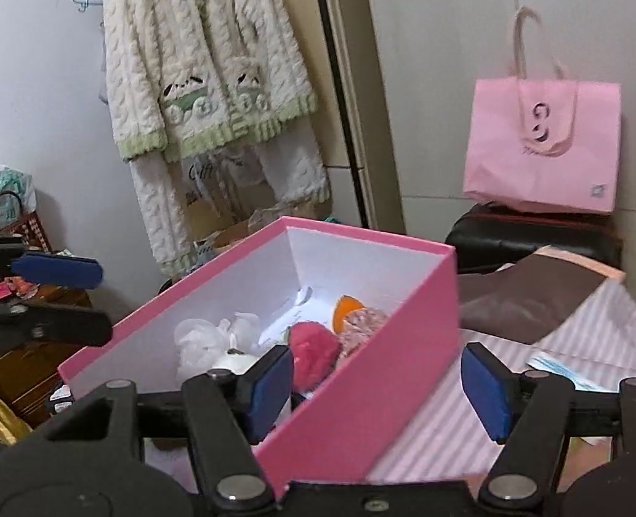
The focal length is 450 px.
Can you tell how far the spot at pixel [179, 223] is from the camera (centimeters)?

Somewhere near 119.8 centimeters.

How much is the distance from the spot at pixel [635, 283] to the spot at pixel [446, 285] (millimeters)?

They're about 872 millimeters apart.

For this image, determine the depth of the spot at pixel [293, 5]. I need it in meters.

About 1.217 meters.

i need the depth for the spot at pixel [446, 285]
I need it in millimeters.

Around 370 millimeters.

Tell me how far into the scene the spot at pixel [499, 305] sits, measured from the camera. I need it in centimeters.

Close to 50.9 centimeters.

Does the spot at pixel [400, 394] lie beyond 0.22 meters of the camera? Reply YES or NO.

YES.

